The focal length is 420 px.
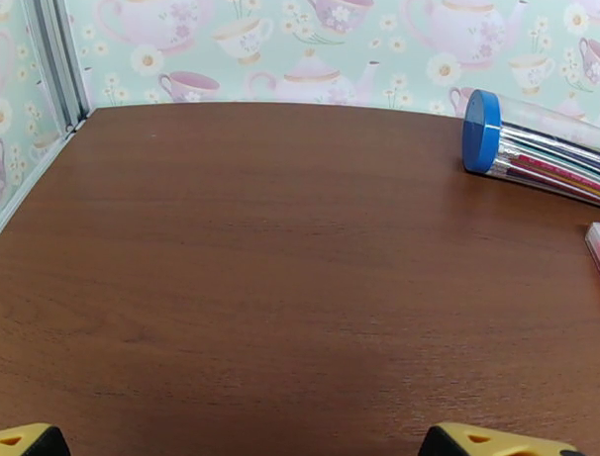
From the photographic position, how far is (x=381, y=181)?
0.299 metres

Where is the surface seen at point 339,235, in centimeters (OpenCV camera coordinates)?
(2.4, 0.5, 25.9)

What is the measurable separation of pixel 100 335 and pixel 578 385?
0.271 metres

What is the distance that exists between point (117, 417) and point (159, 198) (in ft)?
0.534

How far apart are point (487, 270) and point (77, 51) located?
441 millimetres

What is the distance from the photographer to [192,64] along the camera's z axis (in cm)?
39.4

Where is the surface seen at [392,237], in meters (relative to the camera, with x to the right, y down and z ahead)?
(0.058, 0.006, 0.258)

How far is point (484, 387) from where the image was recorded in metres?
0.183

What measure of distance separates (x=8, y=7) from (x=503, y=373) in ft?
1.648

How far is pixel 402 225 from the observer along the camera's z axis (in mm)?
267

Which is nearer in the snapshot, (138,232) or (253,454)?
(253,454)

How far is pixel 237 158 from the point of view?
0.318 meters

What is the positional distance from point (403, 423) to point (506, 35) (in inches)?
14.80

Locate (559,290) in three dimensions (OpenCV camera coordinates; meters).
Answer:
(0.171, 0.038, 0.226)

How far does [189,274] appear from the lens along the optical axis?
0.774ft

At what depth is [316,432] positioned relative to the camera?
170 millimetres

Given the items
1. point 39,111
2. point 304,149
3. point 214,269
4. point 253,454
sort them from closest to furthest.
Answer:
point 253,454 → point 214,269 → point 304,149 → point 39,111

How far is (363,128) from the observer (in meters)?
0.355

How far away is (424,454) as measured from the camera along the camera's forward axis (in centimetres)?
9.1

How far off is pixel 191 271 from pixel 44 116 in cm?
29.8

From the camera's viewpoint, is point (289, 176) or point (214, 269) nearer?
point (214, 269)

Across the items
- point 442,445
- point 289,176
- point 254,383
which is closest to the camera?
point 442,445

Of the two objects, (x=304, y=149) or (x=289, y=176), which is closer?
(x=289, y=176)
